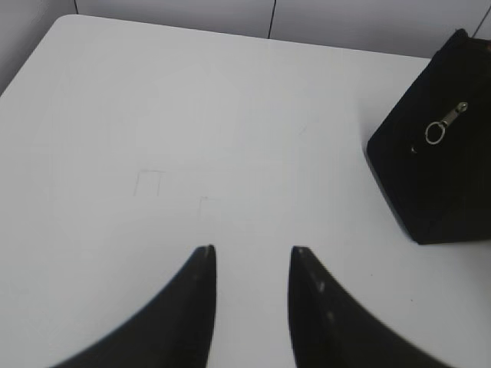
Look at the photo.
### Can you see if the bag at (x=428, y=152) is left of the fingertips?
No.

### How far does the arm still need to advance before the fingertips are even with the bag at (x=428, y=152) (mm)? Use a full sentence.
The along-axis distance from the fingertips to the bag at (x=428, y=152) works out to 272 mm.

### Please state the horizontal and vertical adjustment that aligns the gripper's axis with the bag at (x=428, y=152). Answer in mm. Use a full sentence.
The sideways and vertical offset from the gripper's axis to the bag at (x=428, y=152) is 182 mm to the right and 44 mm down.

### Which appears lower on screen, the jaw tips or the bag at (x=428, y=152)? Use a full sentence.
The jaw tips are lower in the picture.

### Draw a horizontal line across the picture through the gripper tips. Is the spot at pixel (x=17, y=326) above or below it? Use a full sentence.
In the picture, the spot at pixel (x=17, y=326) is below the gripper tips.

